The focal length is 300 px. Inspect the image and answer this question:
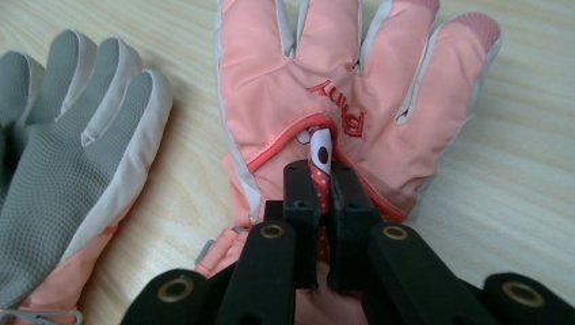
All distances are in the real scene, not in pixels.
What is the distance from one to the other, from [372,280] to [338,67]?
7.7cm

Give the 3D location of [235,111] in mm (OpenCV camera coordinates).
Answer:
(-20, -19, 113)

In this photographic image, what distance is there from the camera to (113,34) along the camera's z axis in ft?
0.705

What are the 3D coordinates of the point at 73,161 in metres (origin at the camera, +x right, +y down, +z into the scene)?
(-0.113, 0.000, 0.155)

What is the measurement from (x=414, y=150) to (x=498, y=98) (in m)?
0.068

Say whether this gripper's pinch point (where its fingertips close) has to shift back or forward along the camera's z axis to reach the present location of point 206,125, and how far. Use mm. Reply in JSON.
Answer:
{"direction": "forward", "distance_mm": 57}

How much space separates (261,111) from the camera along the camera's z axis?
4.36 inches

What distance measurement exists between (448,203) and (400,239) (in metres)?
0.073

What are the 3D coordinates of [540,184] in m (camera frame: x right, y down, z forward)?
(0.104, 0.009, 0.120)

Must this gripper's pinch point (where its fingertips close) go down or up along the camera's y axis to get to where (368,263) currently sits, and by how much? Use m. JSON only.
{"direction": "down", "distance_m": 0.019}

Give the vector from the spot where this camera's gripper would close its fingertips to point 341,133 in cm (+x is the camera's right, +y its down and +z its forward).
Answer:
(1.3, -1.8, 0.5)

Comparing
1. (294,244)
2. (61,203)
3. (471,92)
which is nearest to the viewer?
(294,244)

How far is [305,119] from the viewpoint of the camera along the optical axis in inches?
3.97

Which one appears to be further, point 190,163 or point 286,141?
point 190,163

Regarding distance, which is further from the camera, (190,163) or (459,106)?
(190,163)

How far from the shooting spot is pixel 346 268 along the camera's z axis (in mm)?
78

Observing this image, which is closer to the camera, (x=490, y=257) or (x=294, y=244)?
(x=294, y=244)

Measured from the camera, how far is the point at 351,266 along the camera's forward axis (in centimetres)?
7.8

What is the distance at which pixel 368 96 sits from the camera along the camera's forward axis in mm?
118

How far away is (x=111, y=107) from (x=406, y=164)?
162mm

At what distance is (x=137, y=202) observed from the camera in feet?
0.533

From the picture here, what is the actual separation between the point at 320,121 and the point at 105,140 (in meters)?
0.127

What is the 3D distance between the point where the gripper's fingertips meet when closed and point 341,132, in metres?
0.023

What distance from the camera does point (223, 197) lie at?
0.499ft

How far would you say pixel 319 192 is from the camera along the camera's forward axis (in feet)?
0.298

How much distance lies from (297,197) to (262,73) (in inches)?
2.19

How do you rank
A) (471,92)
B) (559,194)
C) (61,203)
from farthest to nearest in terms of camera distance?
1. (61,203)
2. (559,194)
3. (471,92)
